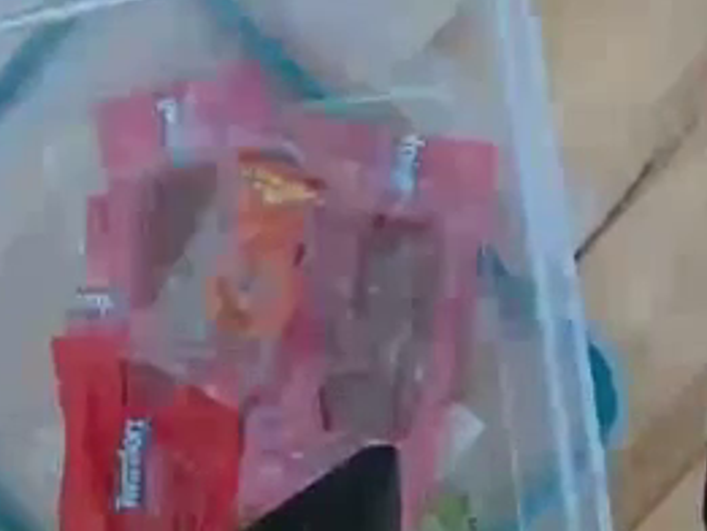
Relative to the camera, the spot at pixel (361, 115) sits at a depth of 295 mm.
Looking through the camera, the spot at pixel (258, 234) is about 273 mm away.
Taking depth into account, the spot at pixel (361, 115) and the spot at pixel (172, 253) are 75 mm apart.
